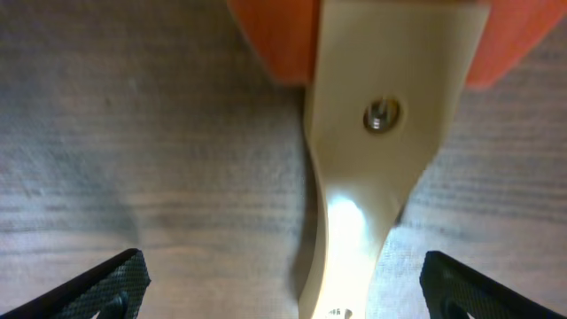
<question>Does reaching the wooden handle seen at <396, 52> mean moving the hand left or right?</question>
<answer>right</answer>
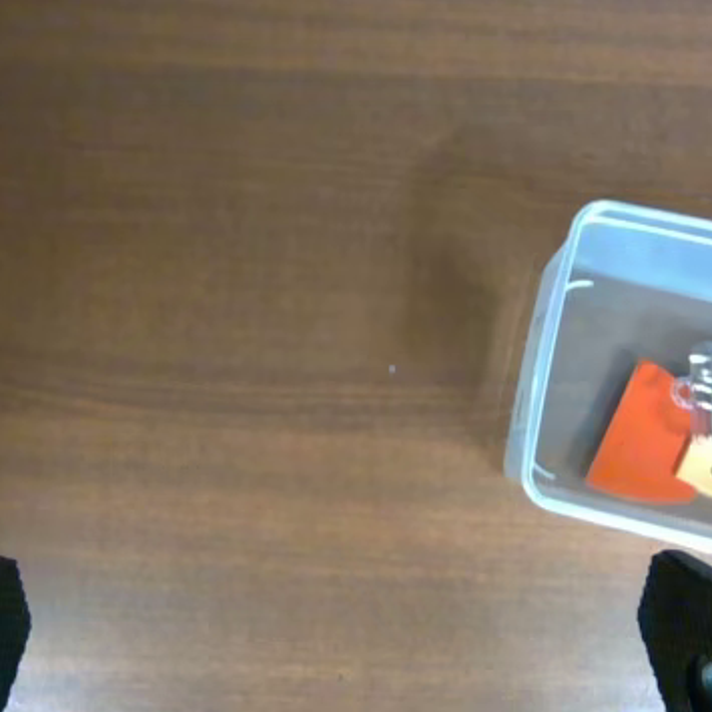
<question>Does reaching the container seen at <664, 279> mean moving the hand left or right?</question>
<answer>right</answer>
